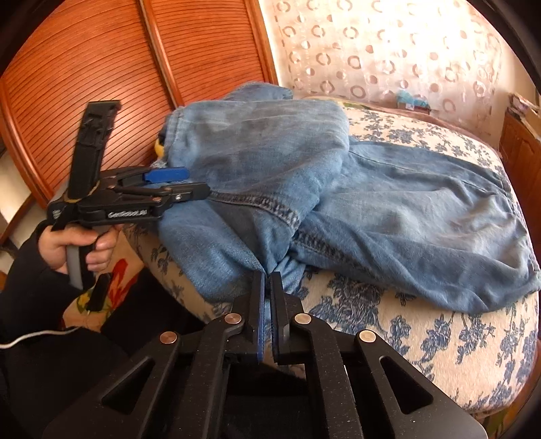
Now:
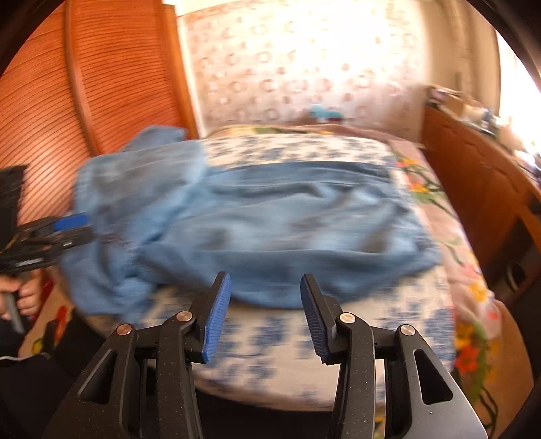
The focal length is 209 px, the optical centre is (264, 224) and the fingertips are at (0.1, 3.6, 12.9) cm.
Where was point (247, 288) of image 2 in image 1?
[425, 285]
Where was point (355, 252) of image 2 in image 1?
[503, 264]
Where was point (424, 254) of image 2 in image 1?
[536, 277]
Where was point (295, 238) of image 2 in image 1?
[456, 238]
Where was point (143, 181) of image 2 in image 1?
[273, 135]
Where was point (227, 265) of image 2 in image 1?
[404, 256]
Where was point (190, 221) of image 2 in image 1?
[352, 195]
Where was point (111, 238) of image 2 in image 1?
[258, 201]
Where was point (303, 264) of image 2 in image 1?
[469, 267]
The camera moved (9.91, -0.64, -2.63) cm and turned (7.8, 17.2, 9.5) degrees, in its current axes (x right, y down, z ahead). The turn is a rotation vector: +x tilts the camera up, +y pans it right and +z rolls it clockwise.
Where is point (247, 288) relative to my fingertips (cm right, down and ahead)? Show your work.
In image 1: (425, 285)
Lens distortion: too large to triangulate
Depth: about 16.1 cm
Right of the camera: about -1.4 cm
Down from the camera: about 5.2 cm
From the fingertips = (right, down, depth) - fingertips = (-1.4, 5.2, 16.1) - (0.1, 3.6, 12.9) = (-1.5, 1.6, 3.2) cm
If I closed now, would that point be between the fingertips? no
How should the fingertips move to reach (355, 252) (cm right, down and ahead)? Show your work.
In image 1: (503, 264)
Lens distortion: too large to triangulate
Depth: about 16.0 cm
Right of the camera: about 7.5 cm
Down from the camera: about 2.4 cm
From the fingertips = (right, down, depth) - fingertips = (7.5, 2.4, 16.0) - (0.1, 3.6, 12.9) = (7.4, -1.2, 3.1) cm
If I closed now, would that point be between the fingertips? no
